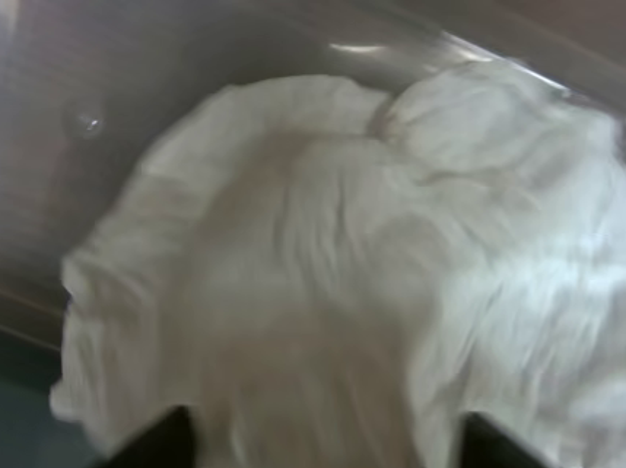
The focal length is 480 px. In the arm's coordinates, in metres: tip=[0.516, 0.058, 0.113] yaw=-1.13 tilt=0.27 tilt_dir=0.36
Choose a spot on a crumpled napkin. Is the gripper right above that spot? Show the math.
Crumpled napkin: at (358, 277)
Where the gripper would land: (322, 293)
Offset right in the image ≈ 0.008 m
Offset up in the image ≈ 0.024 m
Image right, in the arm's axes = (cos(yaw), sin(yaw)) = (cos(-1.13), sin(-1.13)) = (0.427, -0.904)
Image up, in the arm's axes = (-sin(yaw), cos(yaw)) = (0.904, 0.427)
Move = offset right · image right + offset up · image up = 0.008 · (0.427, -0.904) + 0.024 · (0.904, 0.427) = (0.025, 0.003) m
Goal = tip + move = (0.516, 0.058) + (0.025, 0.003) = (0.541, 0.061) m
Length of the move = √(0.025² + 0.003²) = 0.025 m
Lined up (within 0.02 m)? 0.025 ≥ 0.02, so no
